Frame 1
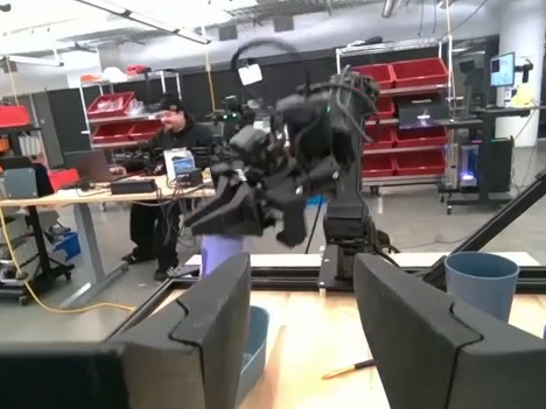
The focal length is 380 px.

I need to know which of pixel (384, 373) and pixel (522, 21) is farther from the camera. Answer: Pixel (522, 21) is further.
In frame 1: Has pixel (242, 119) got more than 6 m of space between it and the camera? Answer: no
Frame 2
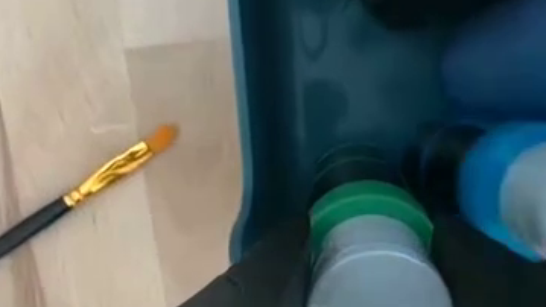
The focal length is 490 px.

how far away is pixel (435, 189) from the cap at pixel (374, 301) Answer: About 0.06 m.
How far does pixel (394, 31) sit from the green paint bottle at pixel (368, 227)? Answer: Somewhere around 0.11 m.
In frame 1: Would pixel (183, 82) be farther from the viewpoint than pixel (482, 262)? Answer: yes
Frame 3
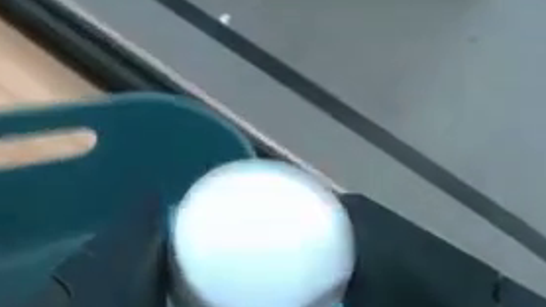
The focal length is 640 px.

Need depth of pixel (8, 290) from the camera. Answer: It's roughly 0.25 m from the lens.
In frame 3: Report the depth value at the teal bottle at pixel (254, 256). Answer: Maybe 0.09 m.
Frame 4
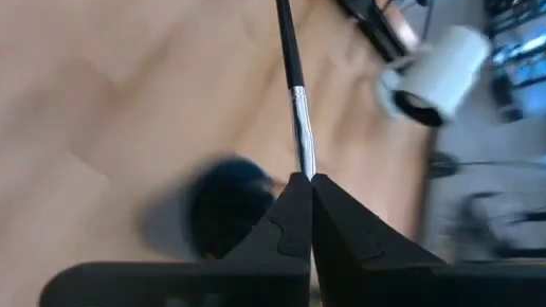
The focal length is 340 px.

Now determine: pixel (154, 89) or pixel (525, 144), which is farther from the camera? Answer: I'd go with pixel (525, 144).
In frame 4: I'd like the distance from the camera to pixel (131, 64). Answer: Looks like 0.35 m.
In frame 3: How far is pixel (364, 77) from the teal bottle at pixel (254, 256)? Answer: Around 1.75 m.
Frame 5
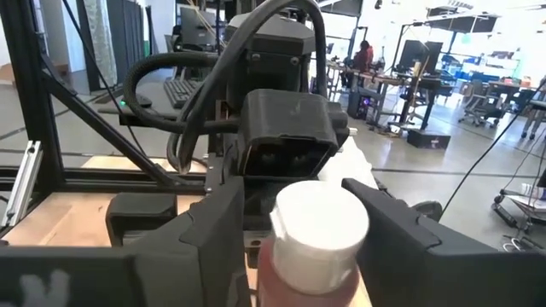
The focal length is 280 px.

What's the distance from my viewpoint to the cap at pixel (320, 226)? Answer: Approximately 0.08 m.
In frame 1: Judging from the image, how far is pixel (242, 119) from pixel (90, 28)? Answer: 3.75 m
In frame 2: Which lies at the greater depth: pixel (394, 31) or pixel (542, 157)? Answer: Pixel (394, 31) is the more distant one.
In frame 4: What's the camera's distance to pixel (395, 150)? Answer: It's about 0.65 m away.
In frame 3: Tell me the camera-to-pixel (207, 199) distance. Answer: The camera is 0.10 m from pixel (207, 199).
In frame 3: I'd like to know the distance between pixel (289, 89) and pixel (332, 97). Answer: That's roughly 0.12 m.
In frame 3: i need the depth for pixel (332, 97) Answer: Estimated at 1.72 m.
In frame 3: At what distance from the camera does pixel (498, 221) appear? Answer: I'd say 1.65 m.
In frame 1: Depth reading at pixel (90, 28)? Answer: It's roughly 4.82 m from the lens.
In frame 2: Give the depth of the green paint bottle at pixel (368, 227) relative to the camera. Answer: The depth is 0.10 m.
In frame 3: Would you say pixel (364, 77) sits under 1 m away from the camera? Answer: no
